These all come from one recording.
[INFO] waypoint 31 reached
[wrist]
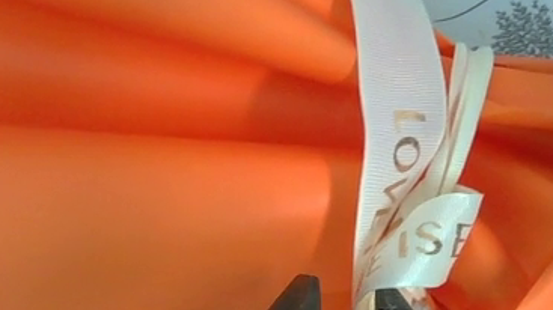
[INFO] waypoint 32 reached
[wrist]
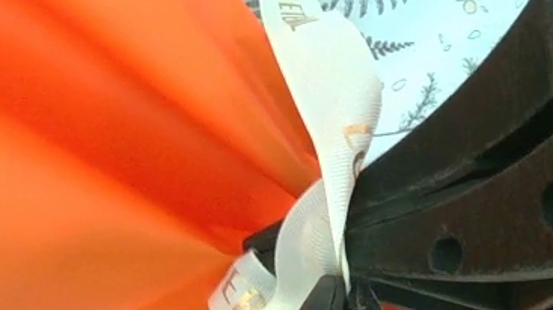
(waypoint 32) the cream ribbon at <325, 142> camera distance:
14.5 centimeters
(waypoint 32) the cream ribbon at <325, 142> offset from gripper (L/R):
0.6 centimeters to the left
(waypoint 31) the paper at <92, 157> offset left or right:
6.4 centimeters to the left
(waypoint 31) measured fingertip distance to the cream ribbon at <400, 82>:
5.6 centimeters
